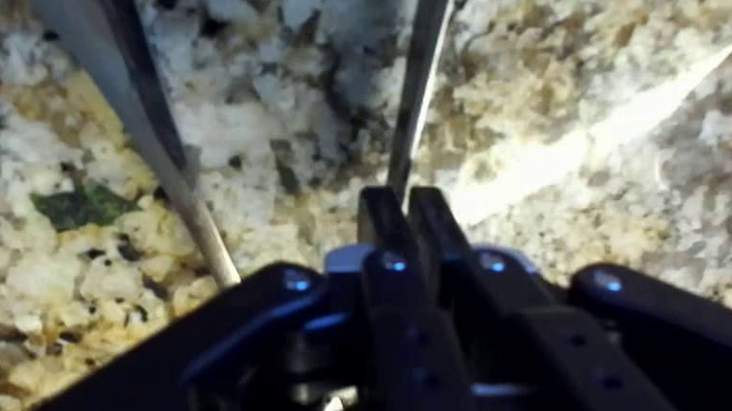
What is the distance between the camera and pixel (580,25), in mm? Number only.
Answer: 180
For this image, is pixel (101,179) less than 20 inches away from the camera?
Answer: Yes
